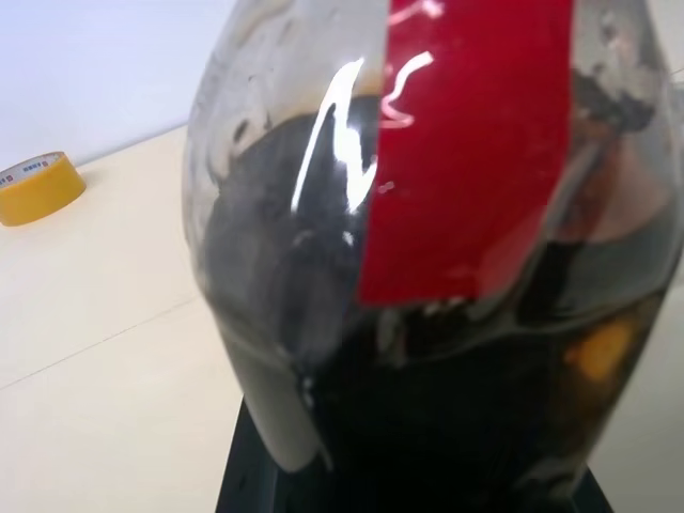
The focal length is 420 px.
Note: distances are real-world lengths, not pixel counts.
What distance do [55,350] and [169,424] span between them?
4.16 inches

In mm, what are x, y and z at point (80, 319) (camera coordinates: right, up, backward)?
(-152, -34, -246)

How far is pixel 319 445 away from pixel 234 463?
0.049 feet

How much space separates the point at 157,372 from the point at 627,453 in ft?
0.602

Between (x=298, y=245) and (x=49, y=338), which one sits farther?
(x=49, y=338)

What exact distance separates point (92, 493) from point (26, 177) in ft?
1.168

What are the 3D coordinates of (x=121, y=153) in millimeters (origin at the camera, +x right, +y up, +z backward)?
(-263, 128, -502)

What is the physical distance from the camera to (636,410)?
13.1cm

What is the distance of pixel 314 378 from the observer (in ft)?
0.297

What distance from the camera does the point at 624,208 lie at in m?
0.141

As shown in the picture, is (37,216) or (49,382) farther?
(37,216)

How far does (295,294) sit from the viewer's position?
116 millimetres

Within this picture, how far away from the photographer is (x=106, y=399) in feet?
0.620

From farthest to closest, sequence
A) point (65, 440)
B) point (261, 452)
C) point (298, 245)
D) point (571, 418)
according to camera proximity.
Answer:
1. point (65, 440)
2. point (298, 245)
3. point (571, 418)
4. point (261, 452)

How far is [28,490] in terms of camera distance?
161mm

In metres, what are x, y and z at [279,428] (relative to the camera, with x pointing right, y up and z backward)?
(-0.010, -0.027, -0.069)

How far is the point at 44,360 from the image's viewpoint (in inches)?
8.80

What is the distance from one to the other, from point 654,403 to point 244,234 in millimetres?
141

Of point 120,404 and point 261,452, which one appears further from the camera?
point 120,404

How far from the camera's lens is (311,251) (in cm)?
12.3

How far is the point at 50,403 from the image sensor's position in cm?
19.6

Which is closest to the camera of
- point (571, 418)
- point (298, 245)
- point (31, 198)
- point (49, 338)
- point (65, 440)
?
point (571, 418)

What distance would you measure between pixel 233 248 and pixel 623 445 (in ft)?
0.438
